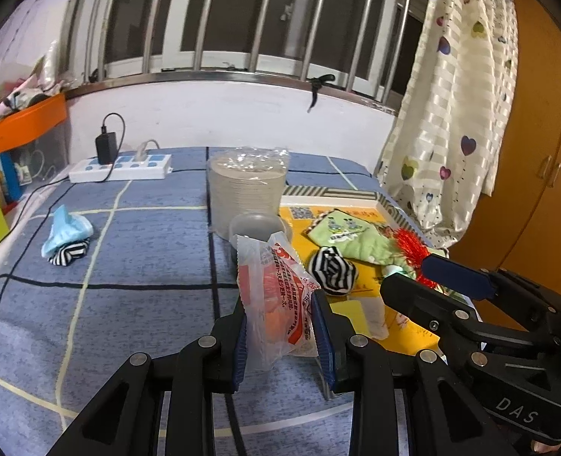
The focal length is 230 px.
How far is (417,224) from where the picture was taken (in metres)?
0.745

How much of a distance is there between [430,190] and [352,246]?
587mm

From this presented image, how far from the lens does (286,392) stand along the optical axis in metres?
0.165

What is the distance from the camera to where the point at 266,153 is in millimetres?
268

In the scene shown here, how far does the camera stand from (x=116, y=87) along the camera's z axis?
404 millimetres

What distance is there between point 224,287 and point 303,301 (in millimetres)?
158

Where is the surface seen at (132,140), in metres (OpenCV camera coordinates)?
(-0.397, -0.239, 0.504)

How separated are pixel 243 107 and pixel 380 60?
49.5cm

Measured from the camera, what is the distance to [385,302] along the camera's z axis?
0.365 ft

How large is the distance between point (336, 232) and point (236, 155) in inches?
7.15

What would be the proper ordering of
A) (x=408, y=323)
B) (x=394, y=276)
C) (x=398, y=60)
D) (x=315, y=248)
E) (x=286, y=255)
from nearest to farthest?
(x=394, y=276)
(x=286, y=255)
(x=408, y=323)
(x=315, y=248)
(x=398, y=60)

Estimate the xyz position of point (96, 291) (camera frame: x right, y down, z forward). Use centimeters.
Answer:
(-21.3, 7.1, 19.9)

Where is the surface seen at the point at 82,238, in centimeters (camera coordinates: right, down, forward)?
(-26.1, 1.1, 22.3)

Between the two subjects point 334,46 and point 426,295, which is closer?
point 426,295

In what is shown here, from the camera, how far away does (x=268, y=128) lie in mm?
589

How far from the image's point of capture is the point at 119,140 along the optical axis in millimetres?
490

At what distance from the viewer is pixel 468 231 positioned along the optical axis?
2.553 ft

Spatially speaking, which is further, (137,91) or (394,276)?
(137,91)

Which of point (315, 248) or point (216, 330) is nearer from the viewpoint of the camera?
point (216, 330)

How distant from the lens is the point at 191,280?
24.7cm

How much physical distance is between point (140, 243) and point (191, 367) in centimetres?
26.8

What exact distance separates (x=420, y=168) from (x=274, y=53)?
561mm

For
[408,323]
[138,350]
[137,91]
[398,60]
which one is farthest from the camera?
[398,60]
